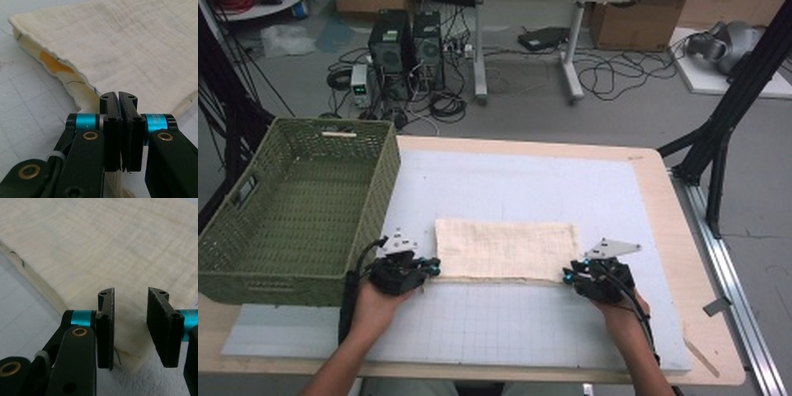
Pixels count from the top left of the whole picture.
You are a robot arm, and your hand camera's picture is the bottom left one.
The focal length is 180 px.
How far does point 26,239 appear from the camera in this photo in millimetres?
159

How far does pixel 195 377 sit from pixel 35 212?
0.186 m

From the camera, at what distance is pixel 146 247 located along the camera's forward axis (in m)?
0.146

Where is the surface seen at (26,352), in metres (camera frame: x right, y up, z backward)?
(-0.044, -0.034, -0.113)

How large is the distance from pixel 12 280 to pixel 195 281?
13.5 cm

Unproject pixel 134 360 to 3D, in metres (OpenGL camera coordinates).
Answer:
(0.021, -0.037, -0.102)

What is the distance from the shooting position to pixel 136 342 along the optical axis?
9.1 cm

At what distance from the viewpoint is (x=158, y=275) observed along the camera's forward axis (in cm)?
13.1

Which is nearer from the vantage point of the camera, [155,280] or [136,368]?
[136,368]

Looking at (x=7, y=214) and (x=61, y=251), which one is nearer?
(x=61, y=251)

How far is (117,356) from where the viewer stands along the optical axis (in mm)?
99

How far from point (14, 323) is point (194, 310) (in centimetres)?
10.9

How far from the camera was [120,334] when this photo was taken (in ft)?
0.305

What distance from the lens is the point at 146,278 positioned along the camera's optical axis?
0.428 ft

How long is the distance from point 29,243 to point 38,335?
0.274 feet

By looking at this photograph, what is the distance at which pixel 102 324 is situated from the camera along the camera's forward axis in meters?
0.070

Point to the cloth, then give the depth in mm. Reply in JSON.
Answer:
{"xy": [103, 243], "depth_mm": 153}
